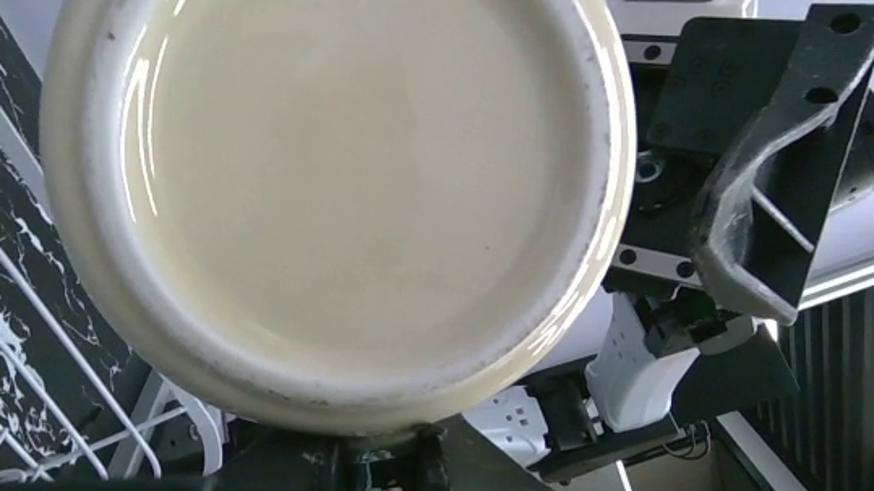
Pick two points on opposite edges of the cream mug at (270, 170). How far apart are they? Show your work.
Real size ≈ 7.9 cm
Edges: (44, 170), (633, 170)
Size in pixels = 633 − 44 = 589 px
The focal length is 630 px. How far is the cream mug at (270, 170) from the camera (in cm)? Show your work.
Depth = focal length × real size ÷ size in pixels = 630 × 7.9 ÷ 589 = 8.4 cm
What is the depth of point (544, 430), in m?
0.538
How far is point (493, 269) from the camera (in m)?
0.089
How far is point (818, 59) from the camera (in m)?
0.188
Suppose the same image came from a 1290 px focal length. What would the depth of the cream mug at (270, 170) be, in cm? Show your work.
Depth = focal length × real size ÷ size in pixels = 1290 × 7.9 ÷ 589 = 17.3 cm
